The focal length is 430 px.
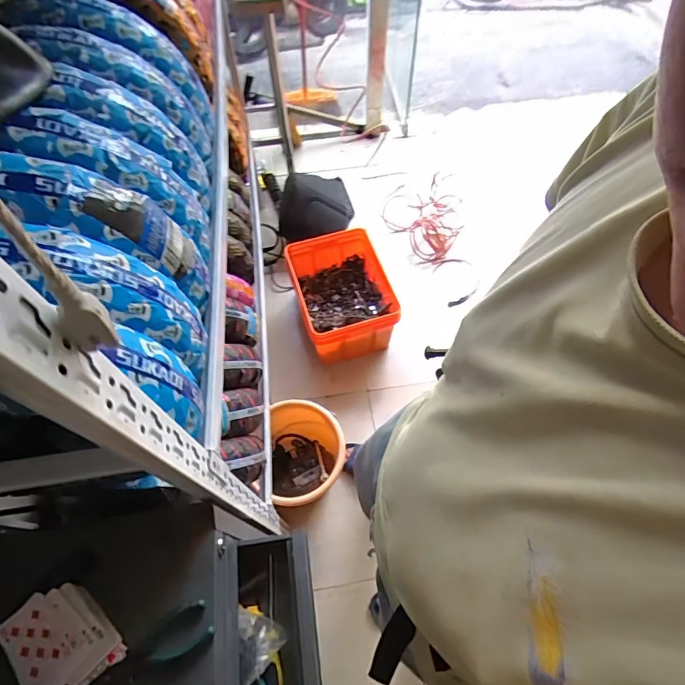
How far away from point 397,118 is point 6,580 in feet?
7.896

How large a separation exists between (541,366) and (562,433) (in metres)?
0.040

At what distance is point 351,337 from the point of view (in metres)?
1.400

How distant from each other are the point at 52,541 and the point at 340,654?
3.030 ft

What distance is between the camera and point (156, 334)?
48.6 centimetres

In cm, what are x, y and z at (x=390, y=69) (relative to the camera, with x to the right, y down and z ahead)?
(25.1, -142.5, 222.3)

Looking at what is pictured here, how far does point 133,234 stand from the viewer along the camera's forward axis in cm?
49.9

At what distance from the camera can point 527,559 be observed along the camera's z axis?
198 mm

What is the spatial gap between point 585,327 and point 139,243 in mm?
480

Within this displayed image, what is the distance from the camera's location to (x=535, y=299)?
25.3 cm

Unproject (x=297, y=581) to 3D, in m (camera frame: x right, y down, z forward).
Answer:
(-0.069, 0.365, 0.656)

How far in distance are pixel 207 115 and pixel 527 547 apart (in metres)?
0.882

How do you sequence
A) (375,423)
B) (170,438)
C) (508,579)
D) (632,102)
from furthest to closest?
(375,423) → (170,438) → (632,102) → (508,579)

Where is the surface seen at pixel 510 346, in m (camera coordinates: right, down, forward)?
(0.103, 0.002, 0.262)

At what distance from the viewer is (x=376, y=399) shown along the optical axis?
1518 millimetres

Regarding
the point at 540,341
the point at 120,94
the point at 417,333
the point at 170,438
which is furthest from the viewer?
the point at 417,333

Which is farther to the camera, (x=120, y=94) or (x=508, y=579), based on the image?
(x=120, y=94)

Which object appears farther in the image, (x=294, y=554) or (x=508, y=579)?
(x=294, y=554)

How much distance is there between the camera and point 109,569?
545 mm

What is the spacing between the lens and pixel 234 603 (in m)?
0.644

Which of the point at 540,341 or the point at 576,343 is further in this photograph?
the point at 540,341

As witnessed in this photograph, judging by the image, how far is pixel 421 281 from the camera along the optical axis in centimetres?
178.3

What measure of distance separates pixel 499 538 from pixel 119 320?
15.99 inches
